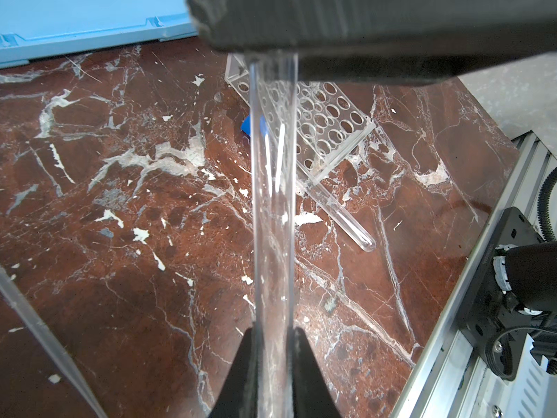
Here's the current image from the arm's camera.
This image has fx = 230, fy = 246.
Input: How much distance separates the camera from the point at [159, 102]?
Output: About 20.0 centimetres
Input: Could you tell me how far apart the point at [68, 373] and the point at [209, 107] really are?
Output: About 20.1 centimetres
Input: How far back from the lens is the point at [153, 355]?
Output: About 14.6 centimetres
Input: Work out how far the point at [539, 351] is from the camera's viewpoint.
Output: About 25.9 centimetres
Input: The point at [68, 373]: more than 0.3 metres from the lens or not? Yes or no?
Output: No
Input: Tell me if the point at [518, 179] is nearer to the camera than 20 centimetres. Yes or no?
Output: No
